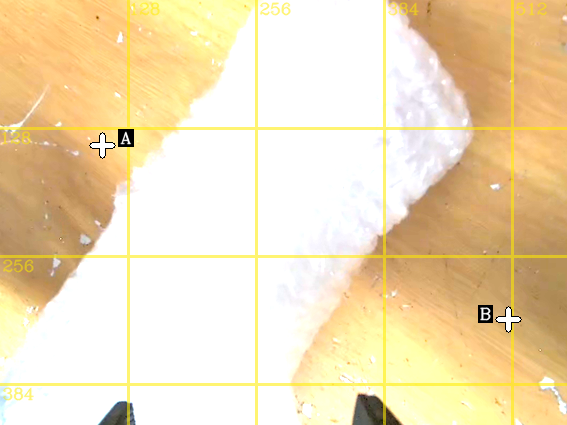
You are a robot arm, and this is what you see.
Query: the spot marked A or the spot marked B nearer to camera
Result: The spot marked B.
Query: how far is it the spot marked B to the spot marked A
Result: Approx. 25.0 cm.
